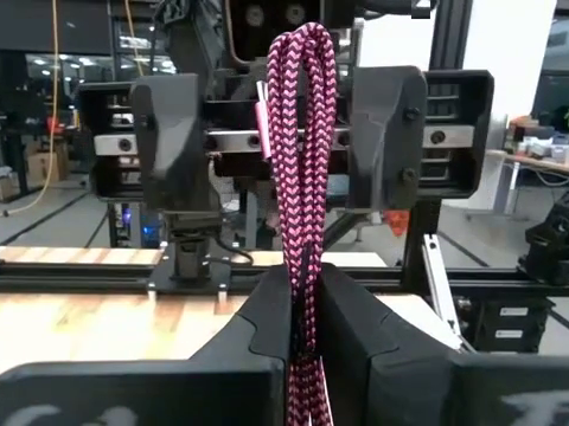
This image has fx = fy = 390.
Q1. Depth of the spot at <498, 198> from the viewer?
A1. 4.07 m

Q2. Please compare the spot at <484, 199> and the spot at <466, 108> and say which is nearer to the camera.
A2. The spot at <466, 108>

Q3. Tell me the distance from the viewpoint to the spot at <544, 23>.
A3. 3.71 m

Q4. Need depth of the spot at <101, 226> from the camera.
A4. 3.24 m

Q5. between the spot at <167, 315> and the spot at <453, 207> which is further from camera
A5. The spot at <453, 207>

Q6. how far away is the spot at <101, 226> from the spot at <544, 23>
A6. 4.47 m

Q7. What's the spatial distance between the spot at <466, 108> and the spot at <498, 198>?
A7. 4.43 m

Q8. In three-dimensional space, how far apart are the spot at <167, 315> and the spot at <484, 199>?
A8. 4.22 m

